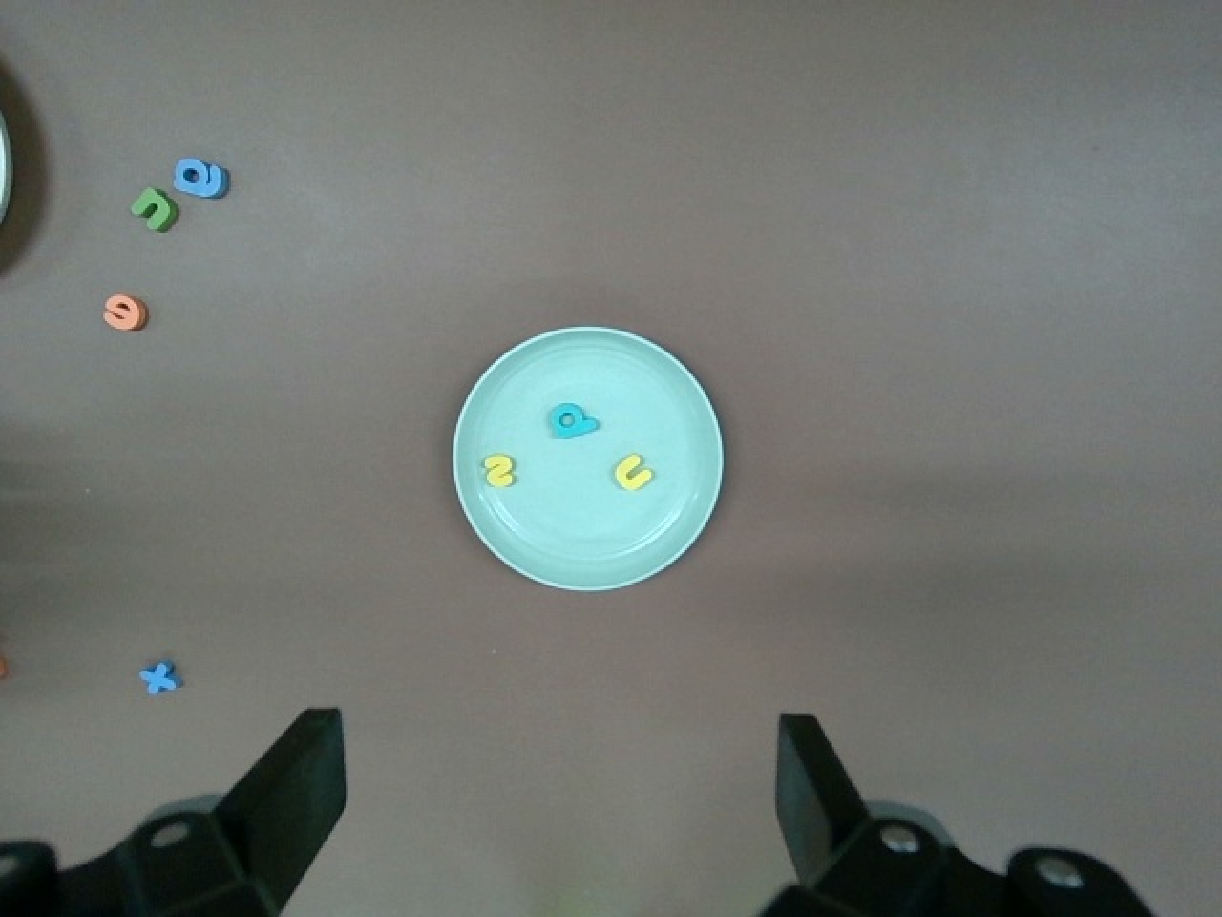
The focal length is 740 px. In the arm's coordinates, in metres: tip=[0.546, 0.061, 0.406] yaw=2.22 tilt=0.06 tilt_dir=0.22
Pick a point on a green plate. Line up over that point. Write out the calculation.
Green plate: pixel (594, 535)
Where the gripper would land: (610, 448)
Gap right in the image ≈ -0.013 m
Gap up in the image ≈ -0.070 m
Image right, in the arm's axes = (cos(yaw), sin(yaw)) = (cos(2.22), sin(2.22)) = (-0.605, 0.797)
Image up, in the arm's axes = (-sin(yaw), cos(yaw)) = (-0.797, -0.605)
Move = gap right × image right + gap up × image up = -0.013 × (-0.605, 0.797) + (-0.070) × (-0.797, -0.605) = (0.064, 0.032) m
New position = tip + move = (0.546, 0.061) + (0.064, 0.032) = (0.610, 0.093) m
Distance to move = √(0.064² + 0.032²) = 0.072 m
Lined up already (within 0.02 m)? 0.072 ≥ 0.02, so no
